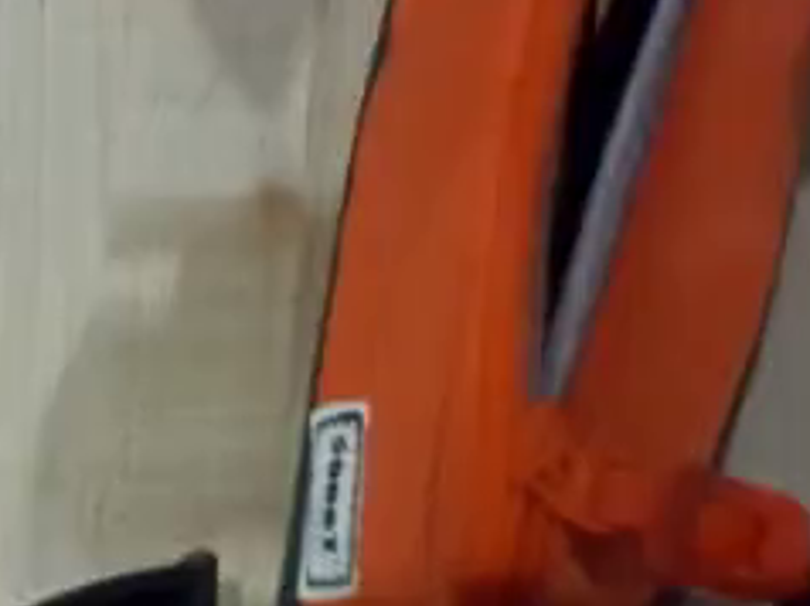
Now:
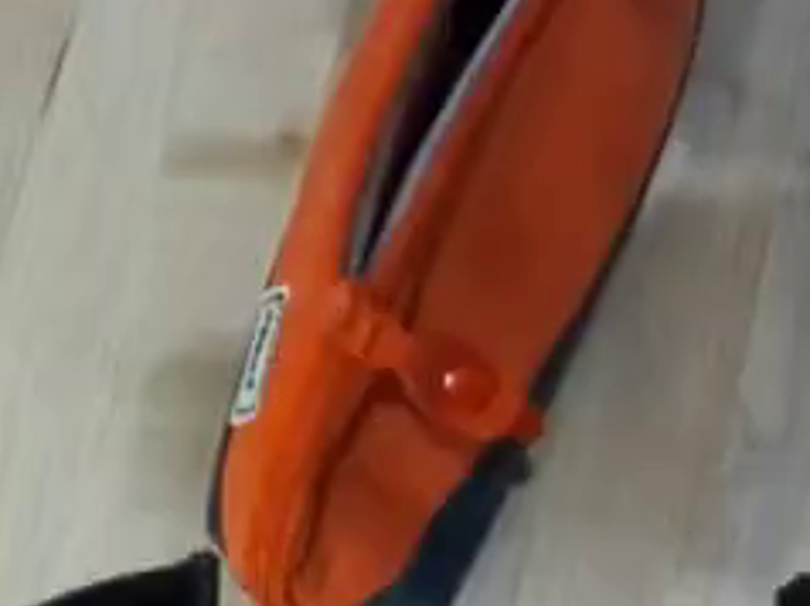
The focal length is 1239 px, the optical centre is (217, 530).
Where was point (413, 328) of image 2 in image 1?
[619, 454]
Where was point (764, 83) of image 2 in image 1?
out of view
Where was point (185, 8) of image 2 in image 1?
[97, 38]
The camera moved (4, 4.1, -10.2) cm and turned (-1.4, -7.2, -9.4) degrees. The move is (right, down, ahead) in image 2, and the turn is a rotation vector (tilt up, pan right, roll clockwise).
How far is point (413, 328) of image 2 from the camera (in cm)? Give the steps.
In image 1: (619, 454)
Lens distortion: small
Corrected for the turn = (619, 454) rotated by (1.4, 7.2, 9.4) degrees = (809, 502)
Parallax in x = 809 - 413 = 396 px
Pixels from centre = 809 - 217 = 592 px
Depth = (focal length * move right - pixels from centre * move ahead) / parallax = (1239 * 4 - 592 * (-10.2)) / 396 = (4956 - (-6038.4)) / 396 = 10994.4 / 396 = 27.8 cm
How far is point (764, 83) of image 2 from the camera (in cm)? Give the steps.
In image 1: out of view, so can't triangulate
Depth: about 36.2 cm
